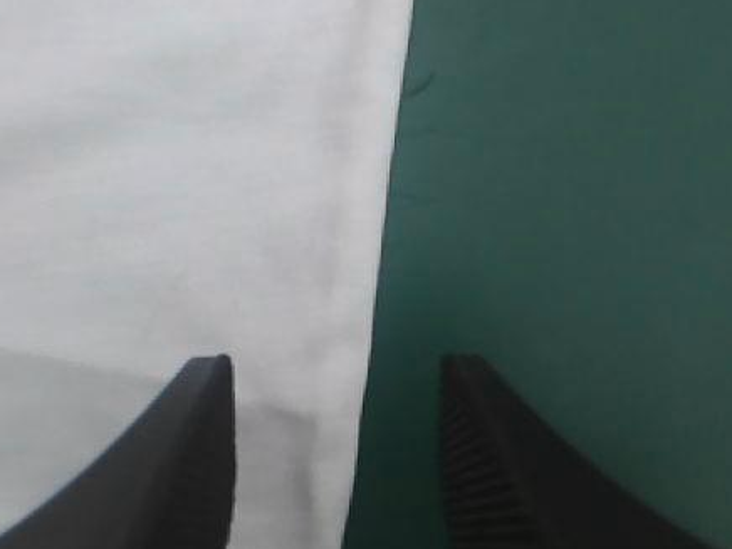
Looking through the camera, pixel [554, 489] is about 9cm away.
The distance from the camera to pixel [553, 464] is 9cm.
As the crow flies, pixel [316, 237] to pixel [596, 397] is 7cm.
The real-world distance between pixel [69, 141] and pixel [111, 150] is approximately 1cm.
Going straight from pixel [554, 489] to pixel [81, 287] covers 13cm.
The photo places pixel [111, 150] at a depth of 18cm.
Looking through the camera, pixel [81, 287] is about 18cm away.
